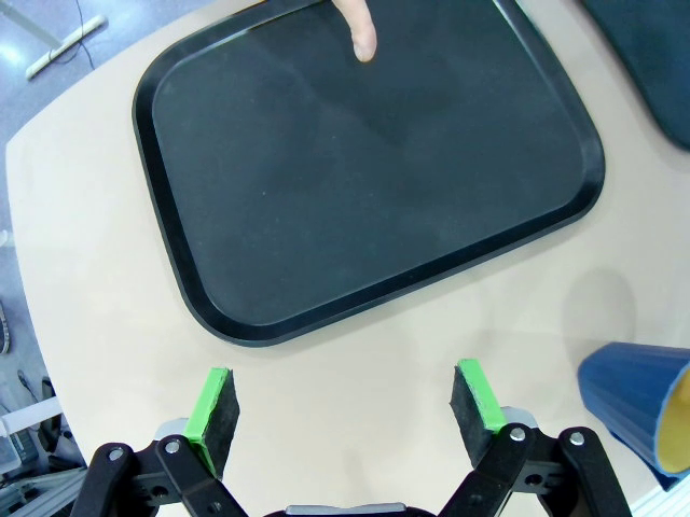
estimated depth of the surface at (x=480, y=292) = 27cm
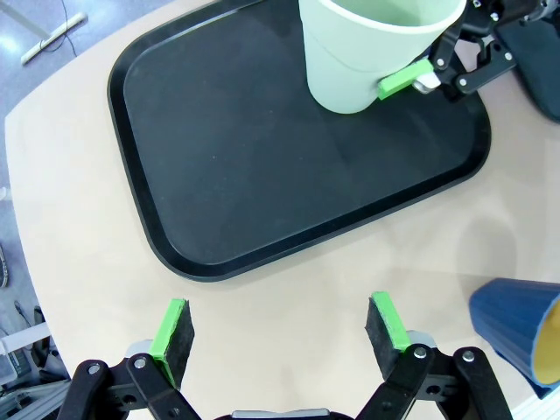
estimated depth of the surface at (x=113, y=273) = 29cm
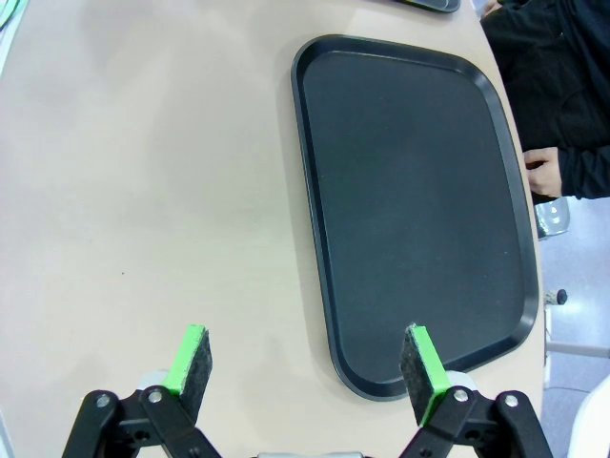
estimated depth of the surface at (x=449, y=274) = 32cm
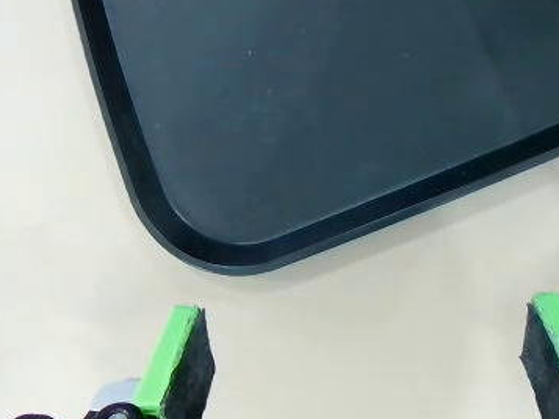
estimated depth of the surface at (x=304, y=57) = 27cm
